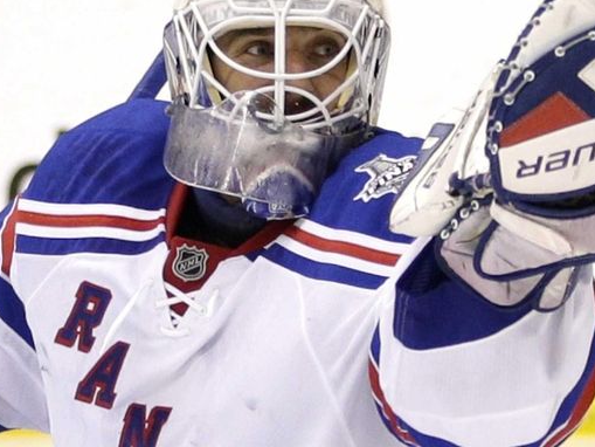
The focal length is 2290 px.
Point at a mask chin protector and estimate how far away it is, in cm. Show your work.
Pixel: (253, 155)
Edges: (168, 136), (327, 171)
Span in pixels = sqrt((327 - 168)**2 + (171 - 136)**2) = 163 px
Physical span ~ 18.2 cm
Distance = focal length * physical span / span in pixels = 2290 * 18.2 / 163 = 255.7 cm
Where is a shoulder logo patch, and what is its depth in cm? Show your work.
Pixel: (384, 176)
Edges: (354, 197), (415, 156)
Span in pixels = sqrt((415 - 354)**2 + (197 - 156)**2) = 73 px
Physical span ~ 7.9 cm
Distance = focal length * physical span / span in pixels = 2290 * 7.9 / 73 = 247.8 cm
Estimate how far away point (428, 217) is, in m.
2.052
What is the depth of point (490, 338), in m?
2.148
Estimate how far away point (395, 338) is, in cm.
220.2
